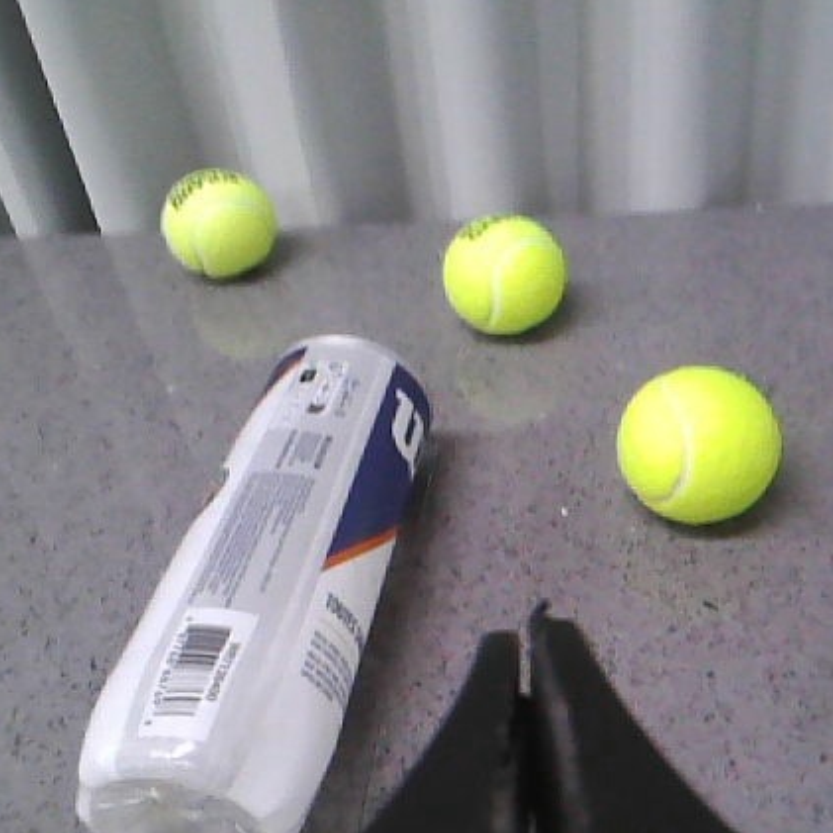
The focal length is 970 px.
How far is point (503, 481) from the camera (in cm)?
45.4
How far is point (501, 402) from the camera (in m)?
0.50
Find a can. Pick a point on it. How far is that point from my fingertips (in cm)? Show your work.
Where the fingertips would meet: at (539, 699), depth ≈ 11.7 cm
Can: at (218, 711), depth ≈ 28.2 cm
Ahead = object depth - fingertip depth = 28.2 - 11.7 = 16.5 cm
Right of the fingertips ≈ -8.8 cm
Down from the fingertips ≈ 4.8 cm
Straight-line distance = sqrt(ahead^2 + right^2 + down^2) = sqrt(16.5^2 + (-8.8)^2 + 4.8^2) = 19.3 cm
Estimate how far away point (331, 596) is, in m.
0.33
